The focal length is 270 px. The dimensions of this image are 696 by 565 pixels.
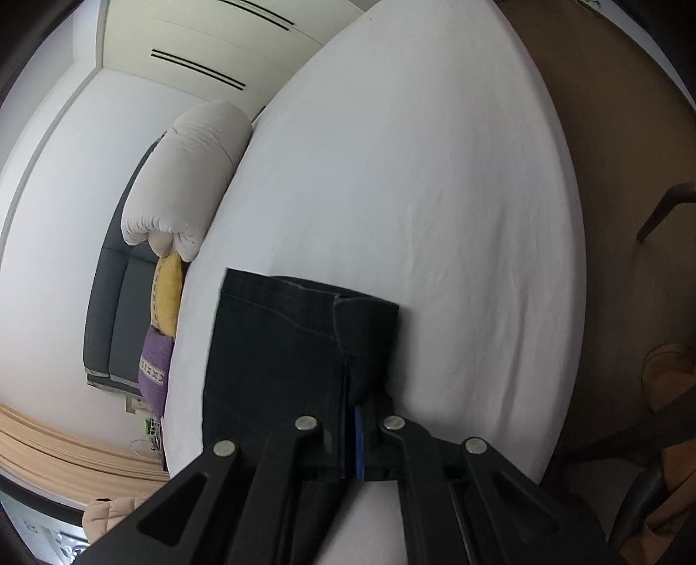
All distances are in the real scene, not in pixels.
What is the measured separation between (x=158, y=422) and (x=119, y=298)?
0.94 metres

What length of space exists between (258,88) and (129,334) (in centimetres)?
206.3

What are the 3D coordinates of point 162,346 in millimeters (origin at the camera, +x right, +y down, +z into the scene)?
(-868, 216, 1030)

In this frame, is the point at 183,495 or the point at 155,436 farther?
the point at 155,436

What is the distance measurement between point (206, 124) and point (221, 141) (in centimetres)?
11.5

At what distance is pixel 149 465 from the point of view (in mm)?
1303

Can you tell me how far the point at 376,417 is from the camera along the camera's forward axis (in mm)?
84

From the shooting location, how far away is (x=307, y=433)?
7.6 centimetres

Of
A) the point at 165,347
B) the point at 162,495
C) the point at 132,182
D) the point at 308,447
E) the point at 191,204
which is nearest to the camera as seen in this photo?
the point at 162,495

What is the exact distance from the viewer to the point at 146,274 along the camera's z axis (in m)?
1.48

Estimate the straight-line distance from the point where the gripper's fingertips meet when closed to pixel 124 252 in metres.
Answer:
2.02

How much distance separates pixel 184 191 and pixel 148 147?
1.49m

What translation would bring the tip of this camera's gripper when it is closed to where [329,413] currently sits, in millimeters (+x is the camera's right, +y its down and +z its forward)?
(-7, 2, -42)

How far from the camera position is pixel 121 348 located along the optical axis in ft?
4.47

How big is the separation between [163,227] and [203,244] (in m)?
0.16

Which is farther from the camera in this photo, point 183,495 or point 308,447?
point 308,447

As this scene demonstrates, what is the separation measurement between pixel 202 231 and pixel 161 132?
1.64 meters

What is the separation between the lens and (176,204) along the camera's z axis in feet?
2.34

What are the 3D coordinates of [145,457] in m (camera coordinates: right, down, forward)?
(-1.572, 1.231, 1.375)

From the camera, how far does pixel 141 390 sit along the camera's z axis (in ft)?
3.40

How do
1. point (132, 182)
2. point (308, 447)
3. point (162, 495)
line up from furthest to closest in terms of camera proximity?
point (132, 182)
point (308, 447)
point (162, 495)

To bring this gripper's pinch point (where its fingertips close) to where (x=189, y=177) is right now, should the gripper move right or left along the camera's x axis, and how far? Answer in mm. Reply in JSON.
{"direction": "left", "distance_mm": 538}

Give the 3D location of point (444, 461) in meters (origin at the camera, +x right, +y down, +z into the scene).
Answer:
(0.029, 0.047, 0.065)

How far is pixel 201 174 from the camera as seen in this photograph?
758 millimetres

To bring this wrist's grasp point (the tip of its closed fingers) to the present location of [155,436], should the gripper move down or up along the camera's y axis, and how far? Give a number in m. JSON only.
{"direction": "down", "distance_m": 0.989}

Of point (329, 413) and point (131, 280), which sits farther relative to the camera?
point (131, 280)

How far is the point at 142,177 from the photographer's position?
698 mm
